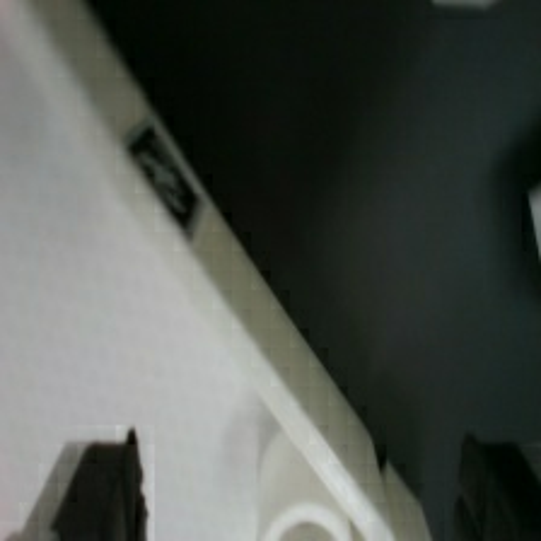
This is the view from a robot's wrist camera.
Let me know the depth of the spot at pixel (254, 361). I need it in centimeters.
11.1

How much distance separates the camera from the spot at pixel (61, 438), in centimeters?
14.7

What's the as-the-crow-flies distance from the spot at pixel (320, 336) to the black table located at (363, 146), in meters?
0.043

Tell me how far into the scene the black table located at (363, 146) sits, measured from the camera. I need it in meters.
0.130

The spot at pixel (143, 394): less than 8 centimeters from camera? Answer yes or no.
no

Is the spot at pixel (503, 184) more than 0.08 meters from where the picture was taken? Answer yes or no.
yes

